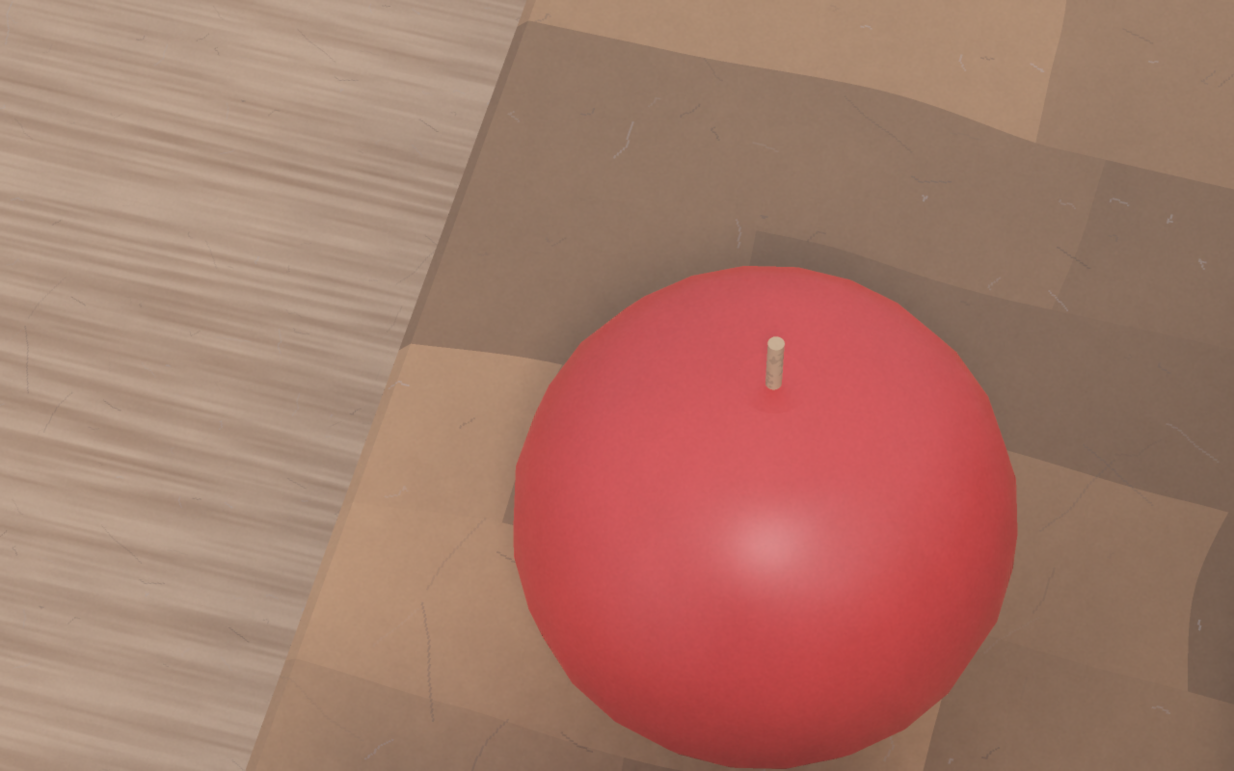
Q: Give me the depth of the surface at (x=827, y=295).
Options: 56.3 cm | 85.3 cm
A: 85.3 cm
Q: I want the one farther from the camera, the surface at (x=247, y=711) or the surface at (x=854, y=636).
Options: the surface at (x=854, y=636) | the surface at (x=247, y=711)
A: the surface at (x=247, y=711)
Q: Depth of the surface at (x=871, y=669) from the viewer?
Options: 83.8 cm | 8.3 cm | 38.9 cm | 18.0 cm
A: 83.8 cm
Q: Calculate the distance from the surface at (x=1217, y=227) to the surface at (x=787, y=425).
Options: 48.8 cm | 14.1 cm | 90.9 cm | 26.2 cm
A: 14.1 cm
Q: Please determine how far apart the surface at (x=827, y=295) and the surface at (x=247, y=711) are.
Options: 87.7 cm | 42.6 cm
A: 87.7 cm
